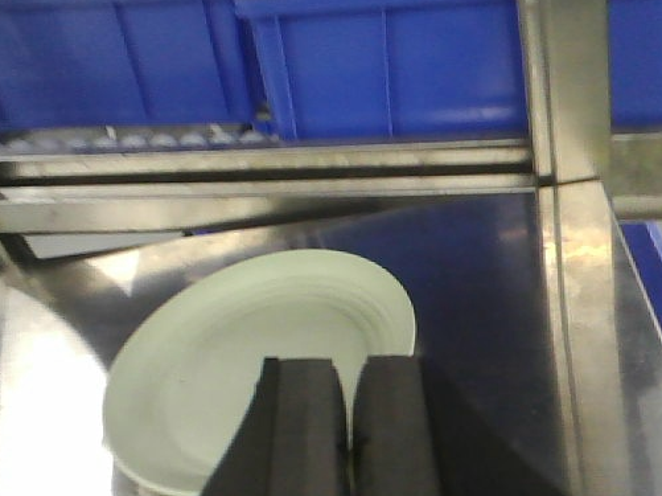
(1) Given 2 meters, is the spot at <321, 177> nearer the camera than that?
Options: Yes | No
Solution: Yes
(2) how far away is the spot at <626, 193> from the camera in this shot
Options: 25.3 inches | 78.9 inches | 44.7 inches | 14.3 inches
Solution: 25.3 inches
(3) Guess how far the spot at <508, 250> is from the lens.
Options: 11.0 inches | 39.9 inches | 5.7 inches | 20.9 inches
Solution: 20.9 inches
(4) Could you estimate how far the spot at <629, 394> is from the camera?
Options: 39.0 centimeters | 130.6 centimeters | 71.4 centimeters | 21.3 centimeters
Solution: 39.0 centimeters
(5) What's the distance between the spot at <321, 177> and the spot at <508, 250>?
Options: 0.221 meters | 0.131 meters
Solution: 0.221 meters
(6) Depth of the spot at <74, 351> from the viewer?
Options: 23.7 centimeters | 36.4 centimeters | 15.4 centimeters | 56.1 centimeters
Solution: 56.1 centimeters
